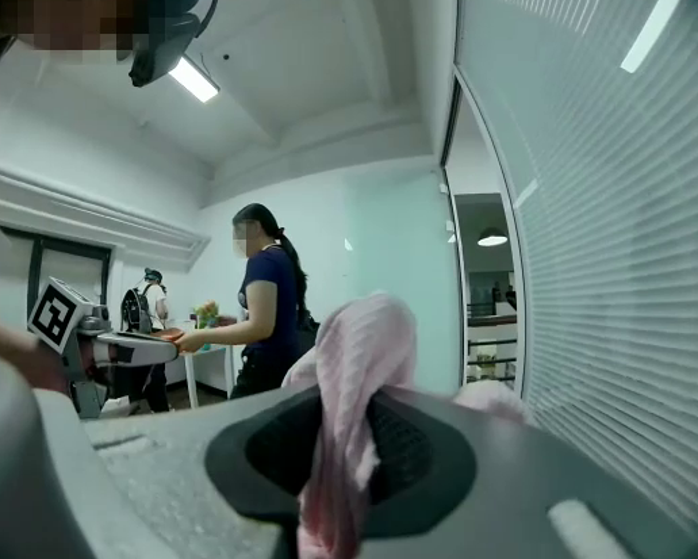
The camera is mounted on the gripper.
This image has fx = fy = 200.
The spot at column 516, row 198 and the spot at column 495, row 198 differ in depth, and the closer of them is the spot at column 516, row 198.
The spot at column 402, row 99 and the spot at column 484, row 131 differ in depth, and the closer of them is the spot at column 484, row 131.
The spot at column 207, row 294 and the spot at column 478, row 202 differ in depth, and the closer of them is the spot at column 478, row 202.
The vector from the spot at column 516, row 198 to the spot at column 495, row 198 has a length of 1.56 metres.
